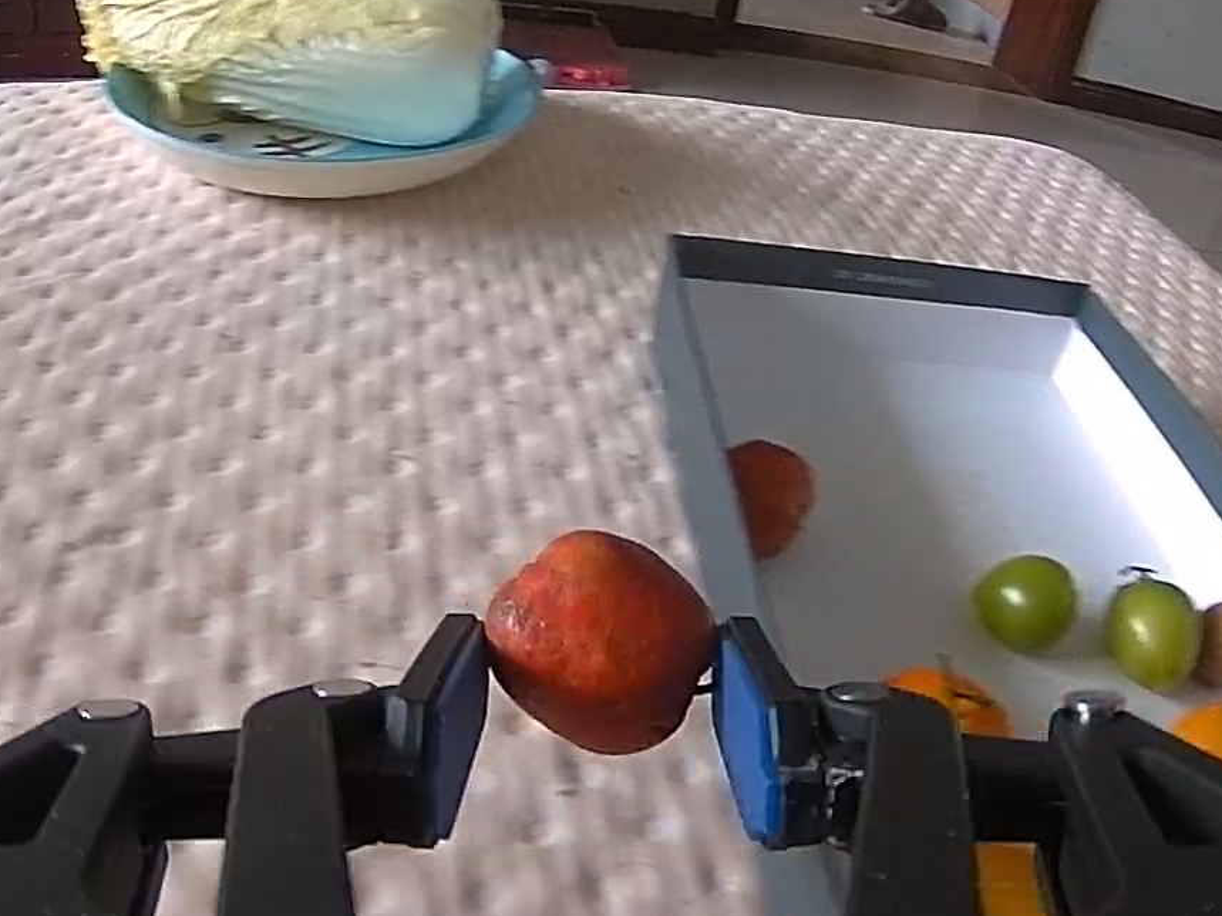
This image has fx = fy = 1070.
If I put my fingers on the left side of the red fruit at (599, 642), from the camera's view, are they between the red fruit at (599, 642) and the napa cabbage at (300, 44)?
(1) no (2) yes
2
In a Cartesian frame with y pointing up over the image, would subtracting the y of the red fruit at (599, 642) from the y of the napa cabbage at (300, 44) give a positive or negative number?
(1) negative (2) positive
2
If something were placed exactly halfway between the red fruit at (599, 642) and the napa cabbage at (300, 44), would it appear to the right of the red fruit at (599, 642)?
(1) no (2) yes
1
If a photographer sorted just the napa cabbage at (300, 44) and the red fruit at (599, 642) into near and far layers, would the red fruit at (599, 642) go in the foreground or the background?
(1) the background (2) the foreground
2
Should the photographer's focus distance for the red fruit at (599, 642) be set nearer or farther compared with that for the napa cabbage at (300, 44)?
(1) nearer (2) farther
1
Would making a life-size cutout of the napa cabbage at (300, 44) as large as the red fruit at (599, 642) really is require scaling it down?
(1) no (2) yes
2
